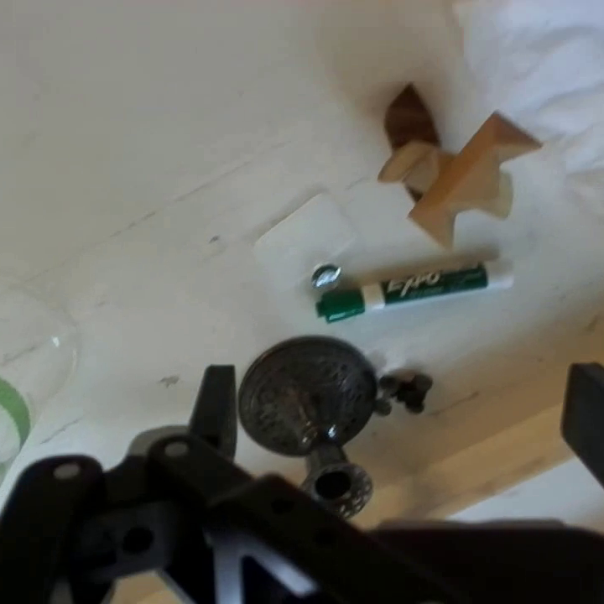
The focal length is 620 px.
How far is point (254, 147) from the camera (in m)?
0.330
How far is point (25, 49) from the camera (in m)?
0.290
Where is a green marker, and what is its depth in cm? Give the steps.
Pixel: (439, 283)
Opposite edges: (316, 309), (512, 271)
Apparent size = √((512 − 316)² + (309 − 271)²) = 200 px
Actual size ≈ 12.5 cm
Distance = focal length × actual size / apparent size = 620 × 12.5 / 200 = 38.8 cm
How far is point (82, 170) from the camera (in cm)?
32.1
